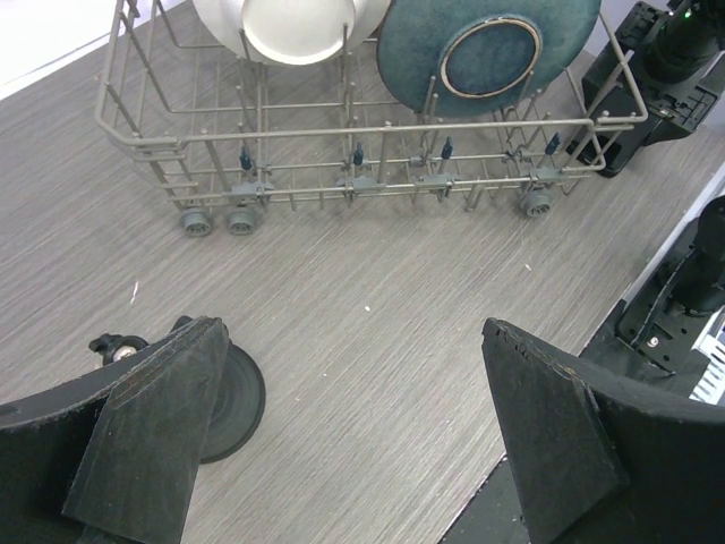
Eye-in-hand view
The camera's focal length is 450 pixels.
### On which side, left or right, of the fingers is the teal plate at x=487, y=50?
Right.

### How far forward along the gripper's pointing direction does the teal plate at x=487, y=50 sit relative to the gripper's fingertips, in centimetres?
Something like 34.2 cm.

